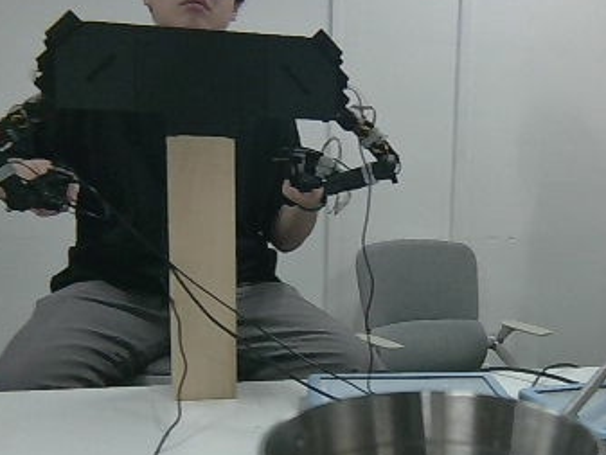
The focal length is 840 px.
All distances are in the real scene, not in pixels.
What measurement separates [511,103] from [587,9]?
406 mm

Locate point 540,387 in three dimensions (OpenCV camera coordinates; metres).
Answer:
(0.365, 0.245, 1.251)

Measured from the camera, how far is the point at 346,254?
8.774 feet

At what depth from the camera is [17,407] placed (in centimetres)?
122.3

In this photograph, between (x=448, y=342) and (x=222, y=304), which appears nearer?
(x=222, y=304)

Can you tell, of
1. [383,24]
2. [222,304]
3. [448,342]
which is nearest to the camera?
[222,304]

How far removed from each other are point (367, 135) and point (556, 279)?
1.748 m

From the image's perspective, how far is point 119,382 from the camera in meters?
1.484

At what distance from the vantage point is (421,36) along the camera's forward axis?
2.678 metres

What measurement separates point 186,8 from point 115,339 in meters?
0.660

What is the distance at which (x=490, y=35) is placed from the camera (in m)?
2.725

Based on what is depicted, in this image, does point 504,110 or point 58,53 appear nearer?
point 58,53

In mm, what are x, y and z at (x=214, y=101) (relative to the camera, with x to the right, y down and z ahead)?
(-126, -181, 1240)

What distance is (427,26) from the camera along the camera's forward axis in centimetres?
267.9

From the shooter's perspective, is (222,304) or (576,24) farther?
(576,24)

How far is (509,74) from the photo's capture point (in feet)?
9.043

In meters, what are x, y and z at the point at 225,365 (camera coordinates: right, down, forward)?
(-0.118, 0.211, 1.273)

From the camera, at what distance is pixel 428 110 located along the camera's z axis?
2.707 meters

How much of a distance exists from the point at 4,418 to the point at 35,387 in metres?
0.173

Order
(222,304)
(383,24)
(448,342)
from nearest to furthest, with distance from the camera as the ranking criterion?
(222,304)
(448,342)
(383,24)

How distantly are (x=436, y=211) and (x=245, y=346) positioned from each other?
4.373 feet

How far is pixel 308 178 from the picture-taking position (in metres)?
1.435

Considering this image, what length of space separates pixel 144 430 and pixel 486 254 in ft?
6.138
